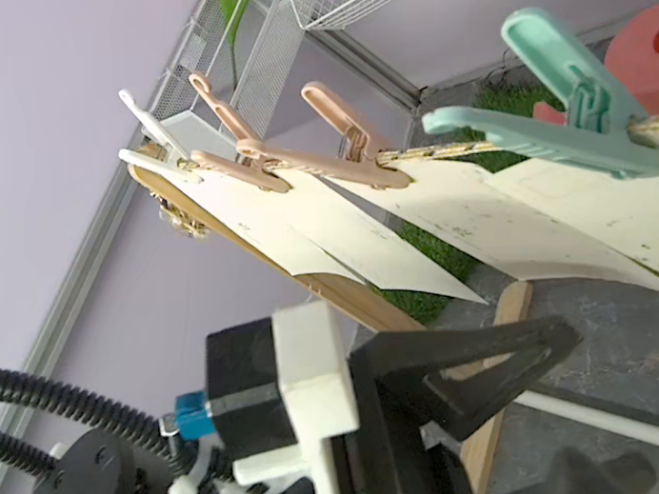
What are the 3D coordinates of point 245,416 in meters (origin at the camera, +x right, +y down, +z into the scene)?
(-0.026, 0.044, 0.197)

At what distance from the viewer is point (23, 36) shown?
0.76 metres

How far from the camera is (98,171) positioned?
32.03 inches

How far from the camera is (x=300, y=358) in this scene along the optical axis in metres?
0.20

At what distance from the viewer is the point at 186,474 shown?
0.719 ft

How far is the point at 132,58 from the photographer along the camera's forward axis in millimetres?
847

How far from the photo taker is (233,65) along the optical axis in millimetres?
851

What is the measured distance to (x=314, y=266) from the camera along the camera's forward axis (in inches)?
19.76

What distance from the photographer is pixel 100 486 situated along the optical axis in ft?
0.78

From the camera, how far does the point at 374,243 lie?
15.71 inches

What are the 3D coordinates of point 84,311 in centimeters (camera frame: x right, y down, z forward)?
(-30.7, 7.1, 79.0)

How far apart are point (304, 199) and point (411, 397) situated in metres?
0.14

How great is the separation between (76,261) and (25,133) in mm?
164

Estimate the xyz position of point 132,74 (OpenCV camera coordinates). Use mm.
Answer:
(-276, -225, 846)
